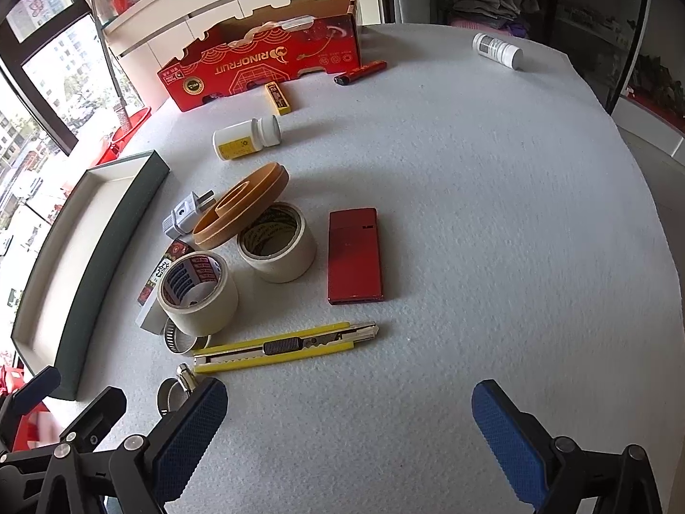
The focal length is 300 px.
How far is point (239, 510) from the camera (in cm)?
14.5
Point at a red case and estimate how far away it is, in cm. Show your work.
Position in the image: (354, 237)
Edges: (328, 258), (379, 254)
Span in pixels = √((379 − 328)² + (258 − 254)²) = 51 px
Physical span ≈ 3.3 cm
Depth = focal length × physical span ÷ span in pixels = 300 × 3.3 ÷ 51 = 19.4 cm
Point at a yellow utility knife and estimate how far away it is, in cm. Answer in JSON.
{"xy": [340, 336], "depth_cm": 17.7}
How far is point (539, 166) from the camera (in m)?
0.209
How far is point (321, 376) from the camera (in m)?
0.173
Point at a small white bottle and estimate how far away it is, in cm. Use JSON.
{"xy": [245, 138], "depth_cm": 23.5}
